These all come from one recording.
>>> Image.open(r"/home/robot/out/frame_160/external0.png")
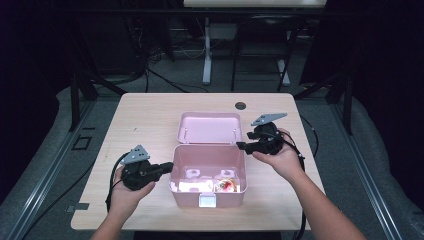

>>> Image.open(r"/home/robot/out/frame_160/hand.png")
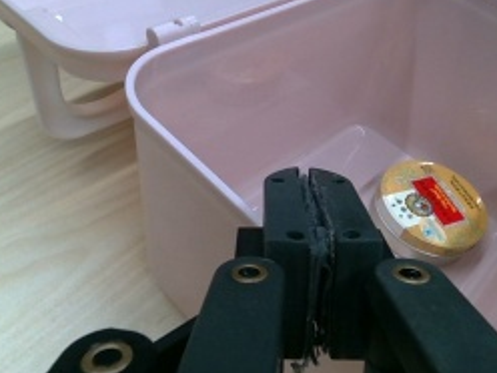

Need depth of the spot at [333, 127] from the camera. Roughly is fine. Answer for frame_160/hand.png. approximately 318 millimetres
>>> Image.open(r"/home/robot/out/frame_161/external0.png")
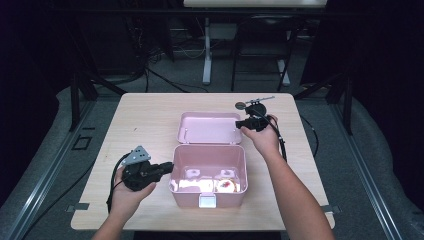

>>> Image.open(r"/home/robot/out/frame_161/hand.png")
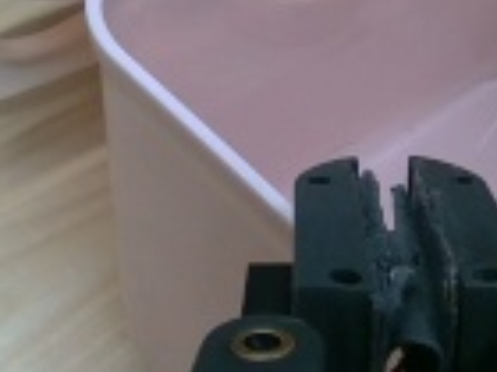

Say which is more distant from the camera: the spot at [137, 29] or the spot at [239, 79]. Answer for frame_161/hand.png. the spot at [239, 79]
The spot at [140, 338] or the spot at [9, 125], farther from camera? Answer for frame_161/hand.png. the spot at [9, 125]
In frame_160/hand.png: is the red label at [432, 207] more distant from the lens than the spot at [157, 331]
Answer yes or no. yes
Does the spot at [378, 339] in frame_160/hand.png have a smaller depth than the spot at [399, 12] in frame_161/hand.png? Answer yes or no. yes
